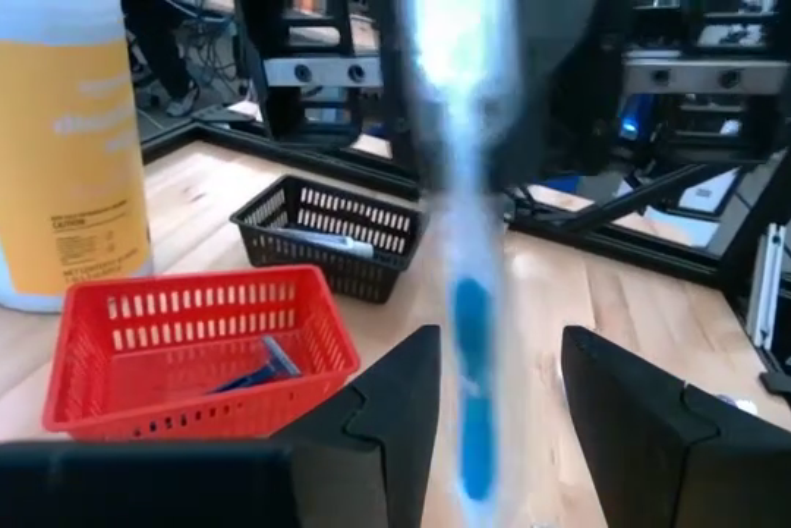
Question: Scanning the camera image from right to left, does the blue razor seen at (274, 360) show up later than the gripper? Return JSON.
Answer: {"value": "yes"}

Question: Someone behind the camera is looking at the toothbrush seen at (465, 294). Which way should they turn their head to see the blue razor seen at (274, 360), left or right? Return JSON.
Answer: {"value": "left"}

